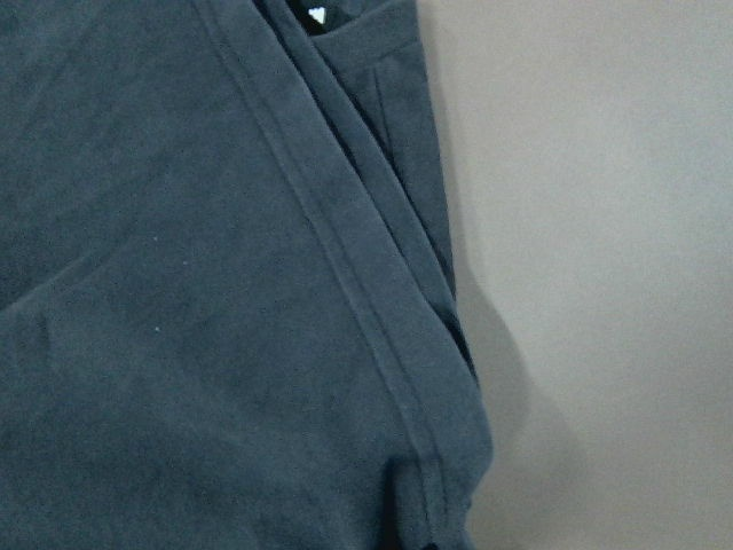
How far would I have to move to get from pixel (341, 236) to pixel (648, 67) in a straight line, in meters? around 0.117 meters
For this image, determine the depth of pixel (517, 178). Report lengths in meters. around 0.178 meters
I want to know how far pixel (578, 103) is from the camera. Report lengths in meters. around 0.178 meters
